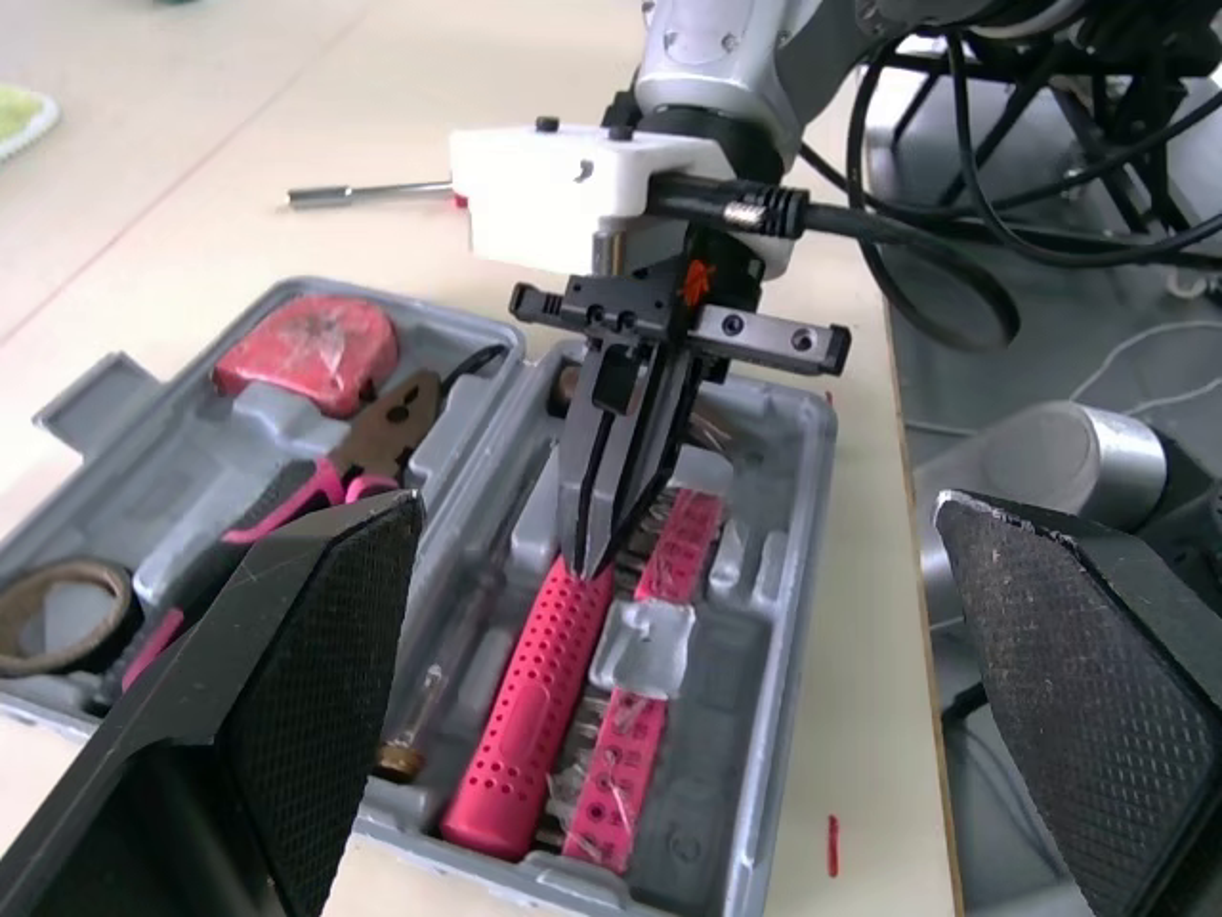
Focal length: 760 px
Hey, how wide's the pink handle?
0.8 in
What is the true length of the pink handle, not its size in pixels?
3.1 in
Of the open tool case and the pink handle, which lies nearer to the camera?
the pink handle
